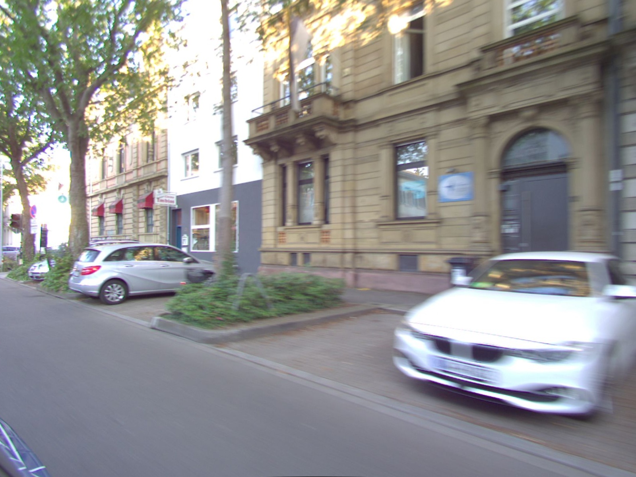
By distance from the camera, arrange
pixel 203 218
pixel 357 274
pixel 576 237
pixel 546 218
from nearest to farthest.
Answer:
pixel 576 237
pixel 546 218
pixel 357 274
pixel 203 218

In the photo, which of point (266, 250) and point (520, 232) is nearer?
point (520, 232)

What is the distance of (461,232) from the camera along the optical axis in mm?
10120

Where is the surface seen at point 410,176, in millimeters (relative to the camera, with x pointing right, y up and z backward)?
(2755, 1797, -11817)

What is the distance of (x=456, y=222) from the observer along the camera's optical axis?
33.4 ft

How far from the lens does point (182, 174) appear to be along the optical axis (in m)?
20.8

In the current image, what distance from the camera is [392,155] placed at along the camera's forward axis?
38.2ft

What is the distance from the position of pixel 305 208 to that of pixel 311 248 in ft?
7.22

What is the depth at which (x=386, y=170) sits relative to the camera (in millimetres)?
11627

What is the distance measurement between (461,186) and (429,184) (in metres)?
0.91

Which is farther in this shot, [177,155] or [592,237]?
[177,155]

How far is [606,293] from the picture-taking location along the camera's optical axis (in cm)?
390

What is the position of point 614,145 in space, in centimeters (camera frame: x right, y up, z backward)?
(591, 180, -788)

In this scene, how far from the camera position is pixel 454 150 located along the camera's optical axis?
10226 millimetres

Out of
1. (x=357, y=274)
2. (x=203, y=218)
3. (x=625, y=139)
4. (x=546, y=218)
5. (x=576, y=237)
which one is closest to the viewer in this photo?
(x=625, y=139)

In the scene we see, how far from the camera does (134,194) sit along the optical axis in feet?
79.4

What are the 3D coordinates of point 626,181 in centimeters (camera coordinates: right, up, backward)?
(603, 110, -774)

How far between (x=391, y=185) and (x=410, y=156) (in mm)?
1090

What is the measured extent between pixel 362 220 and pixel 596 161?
6.17m

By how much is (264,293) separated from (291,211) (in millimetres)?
7481

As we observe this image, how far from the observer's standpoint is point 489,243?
366 inches

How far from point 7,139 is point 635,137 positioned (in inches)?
922

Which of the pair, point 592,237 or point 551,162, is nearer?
point 592,237
